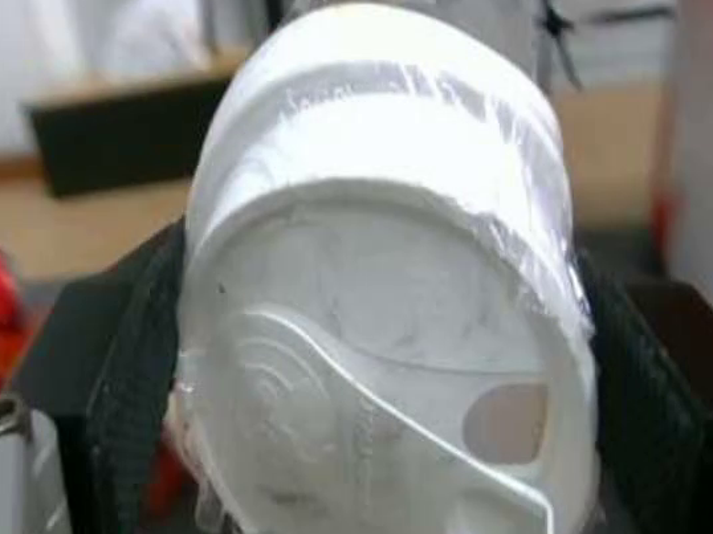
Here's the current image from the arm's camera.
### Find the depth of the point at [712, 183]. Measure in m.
0.27

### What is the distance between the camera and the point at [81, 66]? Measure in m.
0.71

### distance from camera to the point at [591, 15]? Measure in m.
2.65

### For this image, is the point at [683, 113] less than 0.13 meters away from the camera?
No

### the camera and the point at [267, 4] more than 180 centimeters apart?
No

